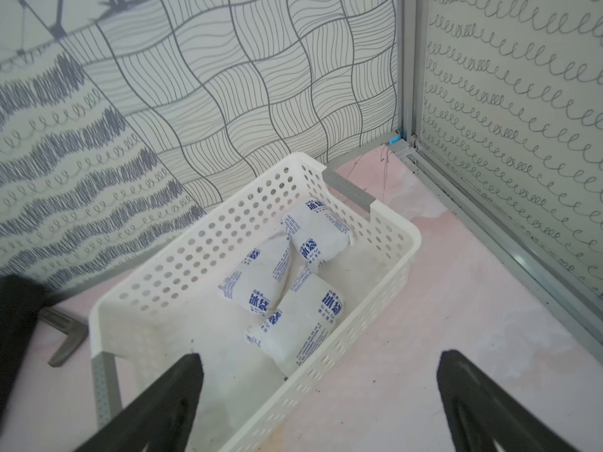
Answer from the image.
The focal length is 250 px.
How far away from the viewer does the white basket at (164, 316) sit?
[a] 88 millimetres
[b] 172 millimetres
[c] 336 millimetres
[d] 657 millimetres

[c]

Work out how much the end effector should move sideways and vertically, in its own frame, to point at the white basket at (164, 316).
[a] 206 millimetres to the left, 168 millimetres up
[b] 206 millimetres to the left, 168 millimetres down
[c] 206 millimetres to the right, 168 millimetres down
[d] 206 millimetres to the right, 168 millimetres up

[b]

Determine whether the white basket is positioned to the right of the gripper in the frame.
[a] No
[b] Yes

[a]

